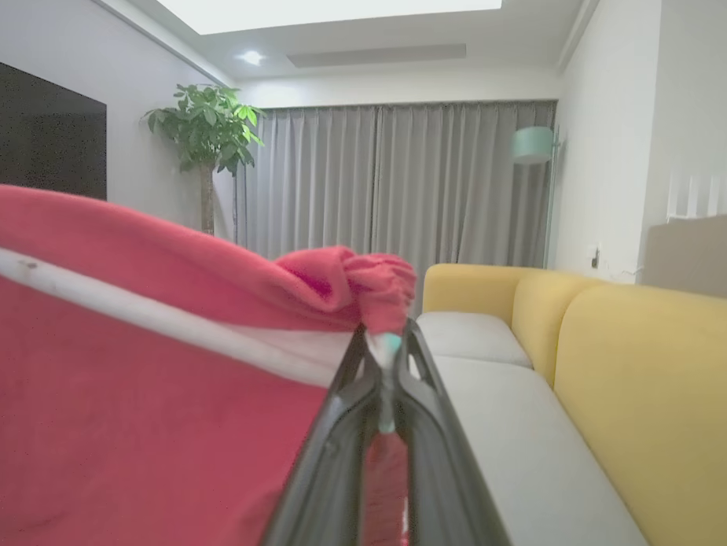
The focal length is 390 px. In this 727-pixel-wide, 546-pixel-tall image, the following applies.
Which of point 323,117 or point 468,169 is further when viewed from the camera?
point 323,117

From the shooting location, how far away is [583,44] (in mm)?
2517

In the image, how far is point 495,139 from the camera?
3.40m

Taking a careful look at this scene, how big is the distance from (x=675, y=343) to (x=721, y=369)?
135 millimetres

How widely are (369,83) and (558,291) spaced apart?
2.86 m

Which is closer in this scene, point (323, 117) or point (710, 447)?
point (710, 447)

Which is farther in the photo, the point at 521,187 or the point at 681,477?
the point at 521,187

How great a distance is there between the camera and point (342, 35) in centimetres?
309.8

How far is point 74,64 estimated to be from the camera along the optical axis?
7.850 ft

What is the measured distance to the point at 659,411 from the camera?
598 millimetres

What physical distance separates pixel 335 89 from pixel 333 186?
0.86 metres

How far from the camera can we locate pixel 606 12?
81.83 inches

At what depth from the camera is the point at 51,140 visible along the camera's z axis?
7.256 feet

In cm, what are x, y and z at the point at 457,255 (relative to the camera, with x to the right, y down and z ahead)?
(85.3, -16.0, 351.0)

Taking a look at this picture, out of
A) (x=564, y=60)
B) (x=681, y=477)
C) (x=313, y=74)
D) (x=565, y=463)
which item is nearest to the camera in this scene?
(x=681, y=477)

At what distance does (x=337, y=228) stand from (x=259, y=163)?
1035 mm

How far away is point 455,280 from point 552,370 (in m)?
1.31

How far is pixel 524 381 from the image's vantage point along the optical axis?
45.72 inches

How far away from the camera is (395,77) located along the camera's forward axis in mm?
3536

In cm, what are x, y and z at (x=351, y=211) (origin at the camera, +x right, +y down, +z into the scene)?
(-11.0, -58.5, 376.0)

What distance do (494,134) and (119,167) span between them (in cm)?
291.6

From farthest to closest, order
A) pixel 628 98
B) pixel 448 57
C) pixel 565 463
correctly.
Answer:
pixel 448 57 > pixel 628 98 > pixel 565 463

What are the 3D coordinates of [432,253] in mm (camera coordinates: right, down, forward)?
(639, -176, 3567)
